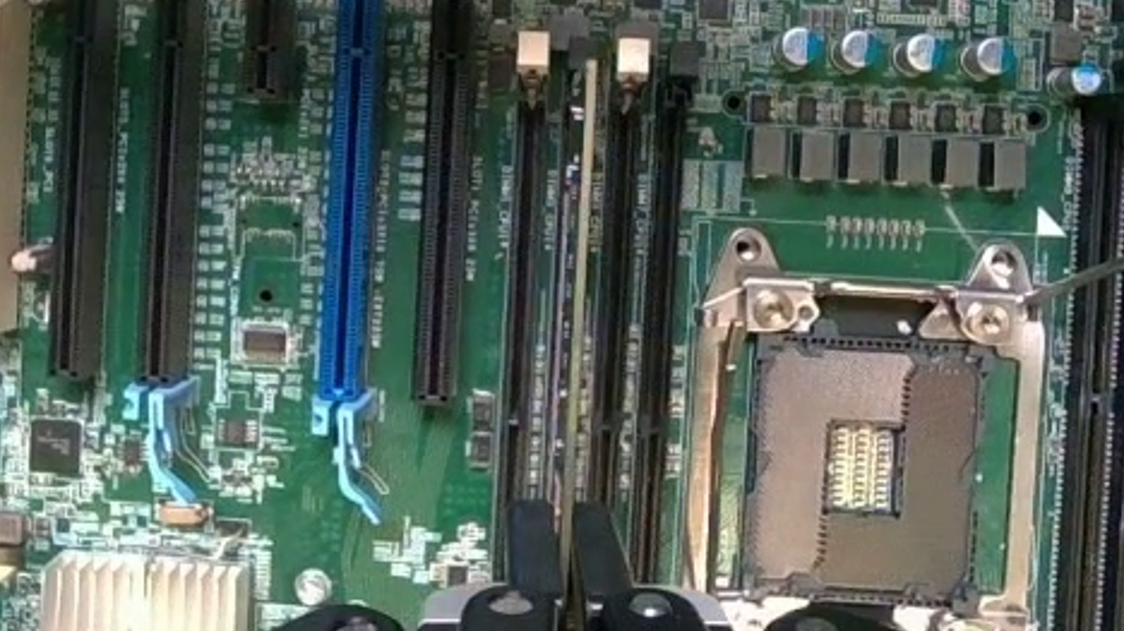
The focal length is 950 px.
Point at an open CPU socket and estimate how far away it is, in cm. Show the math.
Pixel: (873, 437)
Edge pixels: (691, 435), (1036, 456)
Span in pixels = √((1036 − 691)² + (456 − 435)²) = 346 px
Actual span ≈ 7.6 cm
Depth = focal length × actual span ÷ span in pixels = 950 × 7.6 ÷ 346 = 20.9 cm
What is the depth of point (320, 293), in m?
0.214
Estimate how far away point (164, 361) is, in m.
0.207
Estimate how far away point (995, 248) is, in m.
0.207
